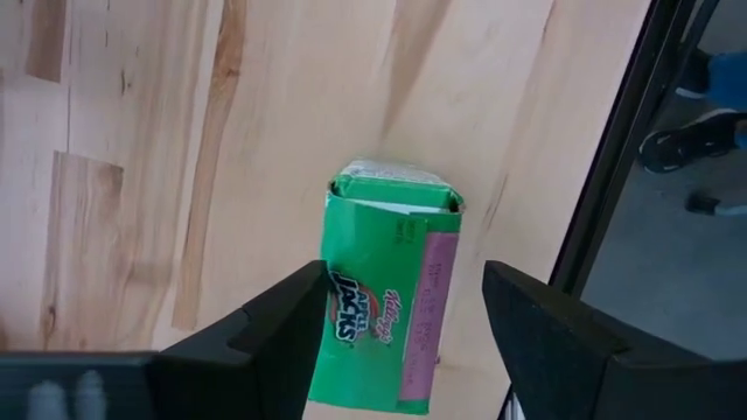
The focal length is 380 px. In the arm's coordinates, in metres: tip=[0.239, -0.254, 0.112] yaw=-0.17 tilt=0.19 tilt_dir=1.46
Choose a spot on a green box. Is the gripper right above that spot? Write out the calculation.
Green box: pixel (385, 305)
Where the gripper would land: (410, 279)
Error right in the image ≈ -0.007 m
Error up in the image ≈ -0.006 m
Image right, in the arm's axes = (cos(yaw), sin(yaw)) = (cos(-0.17), sin(-0.17)) = (0.986, -0.169)
Image up, in the arm's axes = (-sin(yaw), cos(yaw)) = (0.169, 0.986)
Move = error right × image right + error up × image up = -0.007 × (0.986, -0.169) + (-0.006) × (0.169, 0.986) = (-0.008, -0.005) m
Goal = tip + move = (0.239, -0.254) + (-0.008, -0.005) = (0.231, -0.259) m
Distance to move = √((-0.008)² + (-0.005)²) = 0.009 m
Lined up (within 0.02 m)? 0.009 < 0.02, so yes
